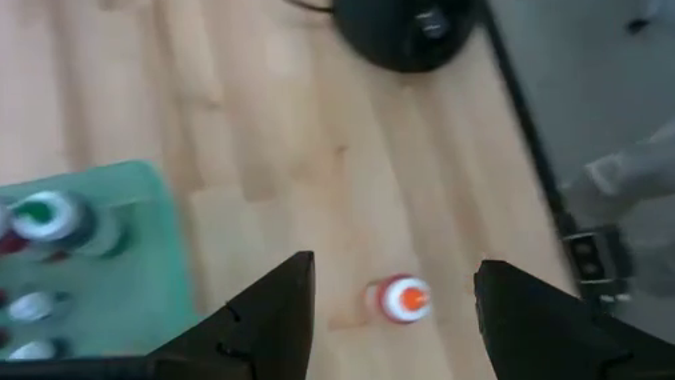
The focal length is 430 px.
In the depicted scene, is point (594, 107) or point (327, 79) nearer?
point (327, 79)

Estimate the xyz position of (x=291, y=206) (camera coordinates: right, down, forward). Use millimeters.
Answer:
(-40, 14, 380)

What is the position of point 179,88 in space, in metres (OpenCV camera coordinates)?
(-0.141, -0.090, 0.395)

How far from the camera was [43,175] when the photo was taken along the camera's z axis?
36.3 centimetres

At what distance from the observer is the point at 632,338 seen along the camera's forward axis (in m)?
0.063

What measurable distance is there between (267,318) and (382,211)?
32.3cm

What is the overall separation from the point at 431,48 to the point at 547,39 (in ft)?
4.449

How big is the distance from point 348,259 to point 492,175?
0.162 metres

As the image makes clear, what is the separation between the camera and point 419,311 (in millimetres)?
272

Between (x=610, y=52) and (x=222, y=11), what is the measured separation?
1602 mm

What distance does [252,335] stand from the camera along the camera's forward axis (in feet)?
0.210

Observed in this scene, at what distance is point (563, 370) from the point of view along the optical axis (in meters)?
0.066

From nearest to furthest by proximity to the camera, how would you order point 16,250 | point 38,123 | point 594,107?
1. point 16,250
2. point 38,123
3. point 594,107

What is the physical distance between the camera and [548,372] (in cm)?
7.0

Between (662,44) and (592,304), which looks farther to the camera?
(662,44)

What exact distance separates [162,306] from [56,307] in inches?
2.98

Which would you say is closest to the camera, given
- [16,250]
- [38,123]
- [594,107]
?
[16,250]

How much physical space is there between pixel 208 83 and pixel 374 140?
15.9 cm

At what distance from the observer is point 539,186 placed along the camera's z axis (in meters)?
0.412

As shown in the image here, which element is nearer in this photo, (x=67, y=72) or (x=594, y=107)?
(x=67, y=72)

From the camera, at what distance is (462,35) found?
40.9cm

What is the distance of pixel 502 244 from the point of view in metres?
0.392

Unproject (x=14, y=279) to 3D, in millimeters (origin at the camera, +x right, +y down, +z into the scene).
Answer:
(-247, 69, 340)
